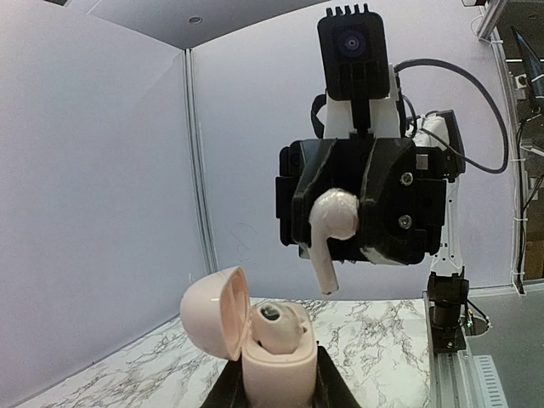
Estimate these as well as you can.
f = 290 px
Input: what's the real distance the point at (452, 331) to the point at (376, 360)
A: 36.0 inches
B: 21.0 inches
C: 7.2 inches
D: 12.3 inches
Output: C
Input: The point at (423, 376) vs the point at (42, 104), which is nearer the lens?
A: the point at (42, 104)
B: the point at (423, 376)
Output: B
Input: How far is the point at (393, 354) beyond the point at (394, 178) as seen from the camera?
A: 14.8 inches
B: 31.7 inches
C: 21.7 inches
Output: A
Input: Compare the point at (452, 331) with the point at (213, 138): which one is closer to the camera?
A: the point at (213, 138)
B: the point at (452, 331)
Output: B
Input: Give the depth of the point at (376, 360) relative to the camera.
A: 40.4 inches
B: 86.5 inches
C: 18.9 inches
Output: C
